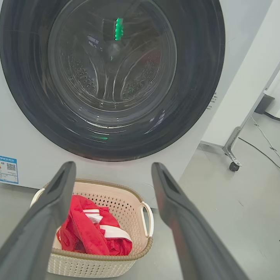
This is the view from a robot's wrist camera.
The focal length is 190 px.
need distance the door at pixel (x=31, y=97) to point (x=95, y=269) 42.2 cm
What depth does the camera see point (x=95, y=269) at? 38.9 cm
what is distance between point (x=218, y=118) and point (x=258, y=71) 31.4 cm
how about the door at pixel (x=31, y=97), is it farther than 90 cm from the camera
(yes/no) No
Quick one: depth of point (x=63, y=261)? 35.5 cm
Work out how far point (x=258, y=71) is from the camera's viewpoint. 109.9 cm
